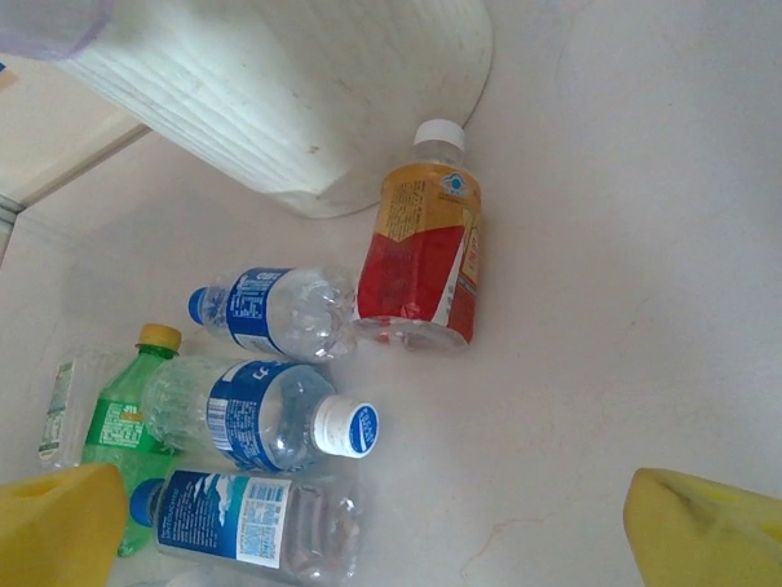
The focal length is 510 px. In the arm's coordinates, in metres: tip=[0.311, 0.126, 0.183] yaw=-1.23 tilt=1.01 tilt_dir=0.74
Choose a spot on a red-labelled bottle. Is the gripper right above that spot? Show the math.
Red-labelled bottle: at (423, 252)
Spot straight below the gripper: (575, 522)
Offset right in the picture ~ -0.042 m
Offset up in the picture ~ 0.122 m
Picture right, in the arm's axes = (cos(yaw), sin(yaw)) = (cos(-1.23), sin(-1.23)) = (0.334, -0.942)
Picture up, in the arm's axes = (-sin(yaw), cos(yaw)) = (0.942, 0.334)
Move = offset right * picture right + offset up * picture up = -0.042 * (0.334, -0.942) + 0.122 * (0.942, 0.334) = (0.101, 0.080) m
New position = tip + move = (0.311, 0.126) + (0.101, 0.080) = (0.412, 0.206) m
Distance to move = sqrt(0.101**2 + 0.080**2) = 0.129 m
Lined up (within 0.02 m)? 0.129 >= 0.02, so no
